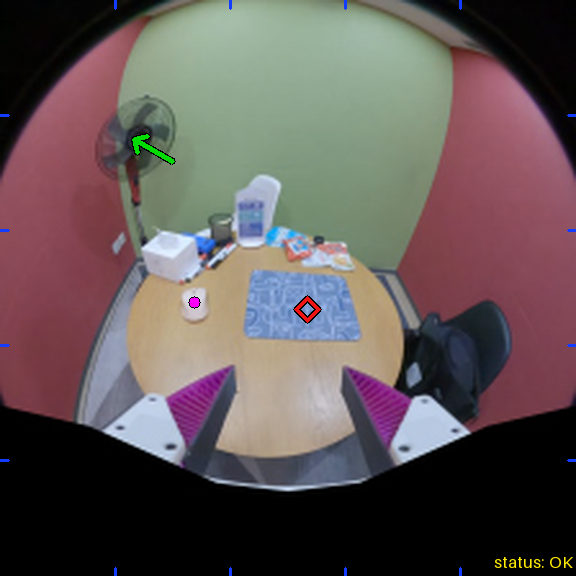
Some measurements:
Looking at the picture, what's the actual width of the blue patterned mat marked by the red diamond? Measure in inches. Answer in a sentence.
The span of the blue patterned mat marked by the red diamond from edge to edge is 12 inches.
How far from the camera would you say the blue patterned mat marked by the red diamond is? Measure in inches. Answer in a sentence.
The scene depth at the blue patterned mat marked by the red diamond is 24 inches.
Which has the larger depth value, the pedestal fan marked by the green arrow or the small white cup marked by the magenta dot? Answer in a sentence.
For the pedestal fan marked by the green arrow versus the small white cup marked by the magenta dot, the deeper object is the pedestal fan.
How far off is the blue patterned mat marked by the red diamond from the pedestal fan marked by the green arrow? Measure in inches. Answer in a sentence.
The estimated distance from the blue patterned mat marked by the red diamond to the pedestal fan marked by the green arrow is 41 inches.
